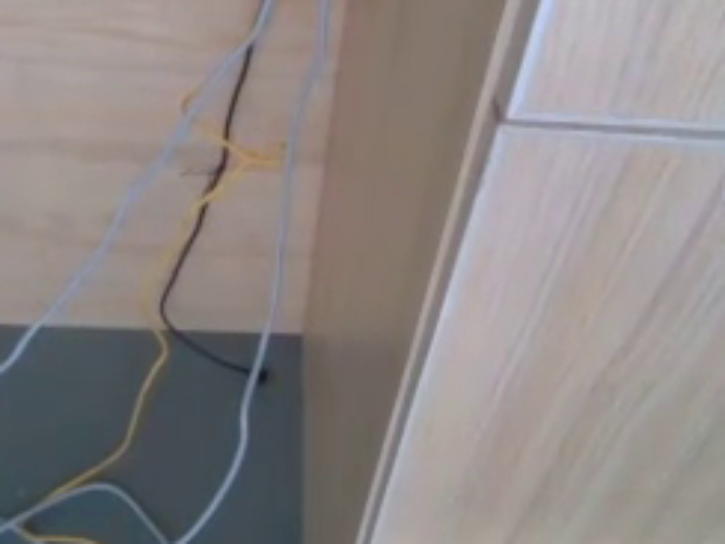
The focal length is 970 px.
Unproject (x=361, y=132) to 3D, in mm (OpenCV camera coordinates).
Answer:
(-2, -104, 731)

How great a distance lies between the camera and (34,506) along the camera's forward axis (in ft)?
3.586

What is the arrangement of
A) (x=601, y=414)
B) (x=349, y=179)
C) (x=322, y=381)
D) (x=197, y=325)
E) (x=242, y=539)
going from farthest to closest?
(x=197, y=325)
(x=242, y=539)
(x=322, y=381)
(x=349, y=179)
(x=601, y=414)

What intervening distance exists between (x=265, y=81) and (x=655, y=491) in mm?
532

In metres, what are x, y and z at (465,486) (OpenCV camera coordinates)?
(0.060, 0.128, 0.595)

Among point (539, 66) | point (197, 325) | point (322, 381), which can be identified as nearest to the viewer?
point (539, 66)

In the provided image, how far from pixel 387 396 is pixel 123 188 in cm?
58.8

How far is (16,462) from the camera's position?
1124mm

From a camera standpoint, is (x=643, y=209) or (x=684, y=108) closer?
(x=684, y=108)

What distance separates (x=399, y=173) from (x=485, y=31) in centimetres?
18.9

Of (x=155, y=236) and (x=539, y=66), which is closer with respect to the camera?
(x=539, y=66)

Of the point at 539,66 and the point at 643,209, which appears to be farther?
the point at 643,209

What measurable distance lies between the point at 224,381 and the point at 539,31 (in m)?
0.929

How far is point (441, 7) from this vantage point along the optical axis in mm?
441

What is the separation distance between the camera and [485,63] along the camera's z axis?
35.3cm

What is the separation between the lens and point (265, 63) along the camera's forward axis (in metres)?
0.927

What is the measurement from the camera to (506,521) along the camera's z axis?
629 mm

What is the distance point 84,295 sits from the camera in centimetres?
119.9

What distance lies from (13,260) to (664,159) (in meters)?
0.928

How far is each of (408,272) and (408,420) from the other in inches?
3.42

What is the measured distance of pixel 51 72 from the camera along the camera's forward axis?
0.933 m

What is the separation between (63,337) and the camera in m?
1.218

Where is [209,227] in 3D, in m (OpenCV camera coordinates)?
(-0.175, -0.049, 1.105)
